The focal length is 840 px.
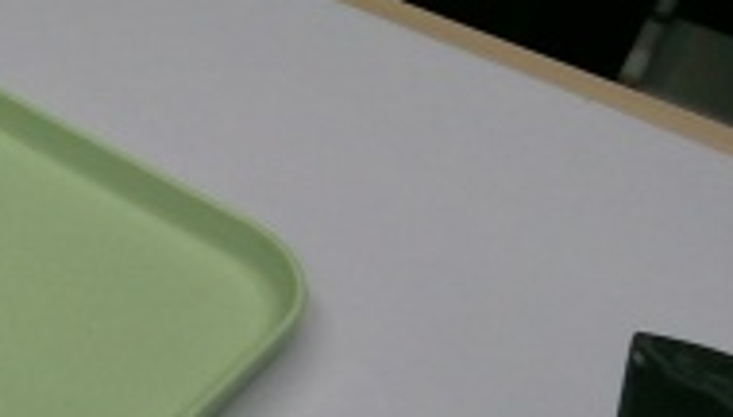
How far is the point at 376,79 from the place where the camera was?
1.292 ft

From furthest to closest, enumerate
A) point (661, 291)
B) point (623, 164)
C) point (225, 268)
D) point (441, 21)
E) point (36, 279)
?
point (441, 21), point (623, 164), point (661, 291), point (225, 268), point (36, 279)

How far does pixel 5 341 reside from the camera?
207 millimetres

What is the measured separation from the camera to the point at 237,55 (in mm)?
379

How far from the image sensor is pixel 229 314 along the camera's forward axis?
0.775 feet

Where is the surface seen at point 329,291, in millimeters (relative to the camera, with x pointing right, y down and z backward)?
(-12, 26, -266)

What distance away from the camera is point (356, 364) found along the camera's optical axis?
0.796 feet

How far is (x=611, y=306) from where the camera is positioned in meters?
0.30

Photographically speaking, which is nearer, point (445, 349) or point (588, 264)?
point (445, 349)

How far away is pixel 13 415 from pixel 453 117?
243mm

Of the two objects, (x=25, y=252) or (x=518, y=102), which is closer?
(x=25, y=252)

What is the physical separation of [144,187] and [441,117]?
15.7cm

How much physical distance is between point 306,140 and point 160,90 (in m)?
0.06

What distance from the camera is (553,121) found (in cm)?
40.2

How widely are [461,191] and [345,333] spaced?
0.10 meters

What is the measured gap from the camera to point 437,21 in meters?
0.53

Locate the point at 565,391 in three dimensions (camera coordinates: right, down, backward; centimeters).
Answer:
(5.7, 5.4, -25.6)

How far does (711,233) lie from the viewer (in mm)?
354

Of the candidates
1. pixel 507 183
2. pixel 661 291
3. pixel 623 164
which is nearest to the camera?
pixel 661 291

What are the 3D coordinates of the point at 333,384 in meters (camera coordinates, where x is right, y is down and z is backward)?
(-0.009, 0.049, -0.234)

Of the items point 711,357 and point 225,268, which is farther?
point 225,268

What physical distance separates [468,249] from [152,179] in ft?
0.37

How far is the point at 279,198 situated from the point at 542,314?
9.6 centimetres
